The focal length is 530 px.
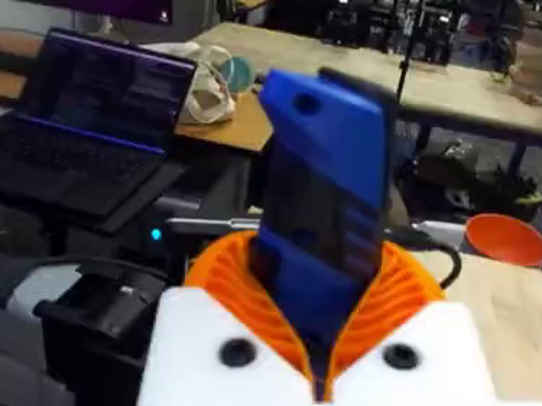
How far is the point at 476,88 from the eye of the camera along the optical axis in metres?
2.34

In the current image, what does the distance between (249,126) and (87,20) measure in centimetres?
112.5

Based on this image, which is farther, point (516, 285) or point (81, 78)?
point (81, 78)

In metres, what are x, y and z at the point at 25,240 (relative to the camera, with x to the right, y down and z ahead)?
(-0.887, 0.136, 1.980)

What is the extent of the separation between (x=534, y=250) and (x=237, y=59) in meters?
1.00

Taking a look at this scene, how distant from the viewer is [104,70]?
3.230 feet

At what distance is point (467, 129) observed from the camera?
6.686ft

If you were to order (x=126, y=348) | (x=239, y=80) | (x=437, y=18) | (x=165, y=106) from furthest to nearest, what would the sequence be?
(x=437, y=18)
(x=239, y=80)
(x=165, y=106)
(x=126, y=348)

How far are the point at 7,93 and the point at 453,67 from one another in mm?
2080

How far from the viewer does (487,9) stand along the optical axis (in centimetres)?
414.2

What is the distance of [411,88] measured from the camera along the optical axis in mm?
2202

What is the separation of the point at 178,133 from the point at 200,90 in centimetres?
14.9

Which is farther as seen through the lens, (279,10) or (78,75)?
(279,10)

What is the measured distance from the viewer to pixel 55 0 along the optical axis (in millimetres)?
1832

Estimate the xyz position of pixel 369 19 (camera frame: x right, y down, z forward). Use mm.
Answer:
(613, -1144, 3261)

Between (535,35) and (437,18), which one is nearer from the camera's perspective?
(535,35)

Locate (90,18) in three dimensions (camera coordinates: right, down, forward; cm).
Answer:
(-68.7, -70.8, 207.6)

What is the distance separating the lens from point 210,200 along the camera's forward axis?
59.70 inches

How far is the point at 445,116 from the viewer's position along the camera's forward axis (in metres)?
2.05

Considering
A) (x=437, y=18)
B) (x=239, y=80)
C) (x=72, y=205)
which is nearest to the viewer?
(x=72, y=205)

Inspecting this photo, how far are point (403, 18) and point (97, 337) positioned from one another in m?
3.81

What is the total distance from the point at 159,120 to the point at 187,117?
37.0cm

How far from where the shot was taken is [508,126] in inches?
77.93
